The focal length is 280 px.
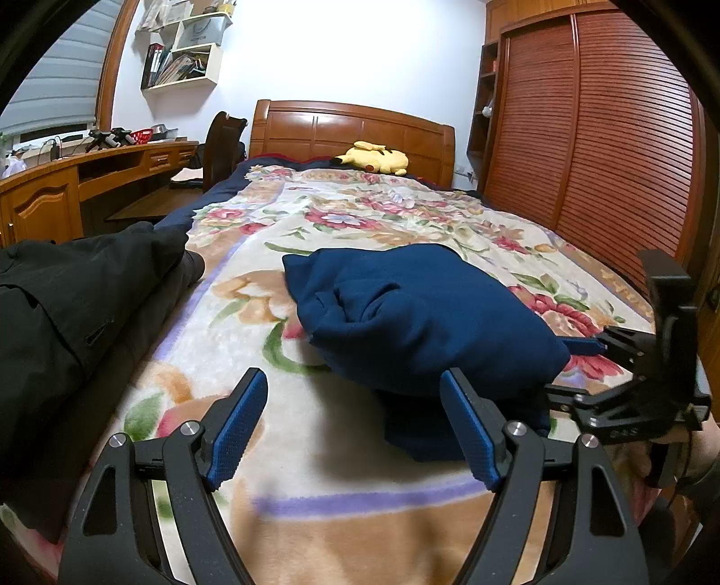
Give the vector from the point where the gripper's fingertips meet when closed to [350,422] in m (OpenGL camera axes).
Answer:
(-0.002, -0.052, -0.061)

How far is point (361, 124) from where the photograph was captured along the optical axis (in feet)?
5.10

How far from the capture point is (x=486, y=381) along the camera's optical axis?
0.12 m

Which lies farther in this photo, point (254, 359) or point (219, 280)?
point (219, 280)

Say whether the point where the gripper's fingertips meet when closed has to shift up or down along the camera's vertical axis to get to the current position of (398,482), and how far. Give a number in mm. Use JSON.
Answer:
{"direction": "down", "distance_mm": 79}

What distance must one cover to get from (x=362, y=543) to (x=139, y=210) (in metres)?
1.30

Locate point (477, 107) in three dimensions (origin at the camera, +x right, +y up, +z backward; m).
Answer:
(0.929, 1.472, -1.556)

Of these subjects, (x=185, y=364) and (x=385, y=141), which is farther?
(x=385, y=141)

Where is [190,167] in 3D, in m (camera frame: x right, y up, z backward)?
(-1.029, 0.866, -1.391)

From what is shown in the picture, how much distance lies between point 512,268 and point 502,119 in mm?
1394

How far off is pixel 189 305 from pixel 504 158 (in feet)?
5.72

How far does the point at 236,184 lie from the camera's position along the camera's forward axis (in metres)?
1.01

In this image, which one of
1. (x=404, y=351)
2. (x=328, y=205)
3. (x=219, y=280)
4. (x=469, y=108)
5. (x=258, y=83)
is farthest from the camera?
(x=469, y=108)

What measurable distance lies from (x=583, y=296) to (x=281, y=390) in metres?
0.67

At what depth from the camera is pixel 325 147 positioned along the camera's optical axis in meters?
1.56

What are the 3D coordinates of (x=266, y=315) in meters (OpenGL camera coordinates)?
(-0.095, -0.013, -0.296)

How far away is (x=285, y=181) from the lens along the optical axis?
1.20 m

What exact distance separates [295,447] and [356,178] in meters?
1.43

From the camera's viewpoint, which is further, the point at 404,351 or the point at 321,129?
the point at 321,129

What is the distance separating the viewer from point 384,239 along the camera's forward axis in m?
0.58

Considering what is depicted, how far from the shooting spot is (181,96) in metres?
1.26

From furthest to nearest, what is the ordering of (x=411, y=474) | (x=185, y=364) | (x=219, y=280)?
(x=219, y=280)
(x=185, y=364)
(x=411, y=474)

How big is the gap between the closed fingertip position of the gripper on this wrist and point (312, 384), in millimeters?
102

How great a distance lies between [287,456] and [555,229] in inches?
53.65

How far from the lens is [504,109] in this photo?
123.0cm

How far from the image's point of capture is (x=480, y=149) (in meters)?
1.63

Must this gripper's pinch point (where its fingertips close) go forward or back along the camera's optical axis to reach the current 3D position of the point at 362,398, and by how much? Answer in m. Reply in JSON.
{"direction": "forward", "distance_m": 0.085}
